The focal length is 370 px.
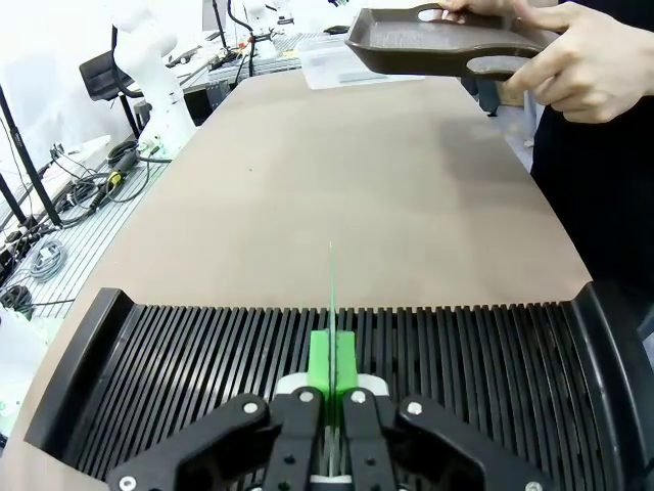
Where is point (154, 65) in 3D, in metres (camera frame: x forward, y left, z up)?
(0.832, 0.469, 0.512)

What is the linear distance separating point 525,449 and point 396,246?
24.0cm

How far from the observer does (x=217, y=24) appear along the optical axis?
245.5 cm

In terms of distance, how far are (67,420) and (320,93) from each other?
788mm

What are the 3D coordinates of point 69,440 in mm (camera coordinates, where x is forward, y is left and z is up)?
(224, 214, -154)

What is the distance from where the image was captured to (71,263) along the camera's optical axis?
0.698m

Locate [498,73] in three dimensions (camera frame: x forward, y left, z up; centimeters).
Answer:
(27.1, -14.9, 15.9)

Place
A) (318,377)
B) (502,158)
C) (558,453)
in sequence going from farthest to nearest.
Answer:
(502,158)
(558,453)
(318,377)

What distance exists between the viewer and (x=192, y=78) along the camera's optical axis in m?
1.856

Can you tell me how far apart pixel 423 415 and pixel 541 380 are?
0.187 m

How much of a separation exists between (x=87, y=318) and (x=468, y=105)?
2.347 feet

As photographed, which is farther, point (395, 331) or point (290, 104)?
point (290, 104)

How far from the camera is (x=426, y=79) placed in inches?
31.40

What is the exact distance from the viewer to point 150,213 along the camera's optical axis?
51.7 centimetres

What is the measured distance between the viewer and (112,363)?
28.7 cm

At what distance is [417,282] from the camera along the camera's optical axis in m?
0.340

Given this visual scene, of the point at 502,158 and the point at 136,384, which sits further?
the point at 502,158

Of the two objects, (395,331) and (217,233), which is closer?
(395,331)

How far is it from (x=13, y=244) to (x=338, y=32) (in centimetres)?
203.0

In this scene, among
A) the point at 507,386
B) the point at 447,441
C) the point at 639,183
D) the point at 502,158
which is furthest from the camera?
the point at 502,158

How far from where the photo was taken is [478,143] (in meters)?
0.528

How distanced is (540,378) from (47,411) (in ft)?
1.283

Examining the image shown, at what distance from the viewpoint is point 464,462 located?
0.081 m
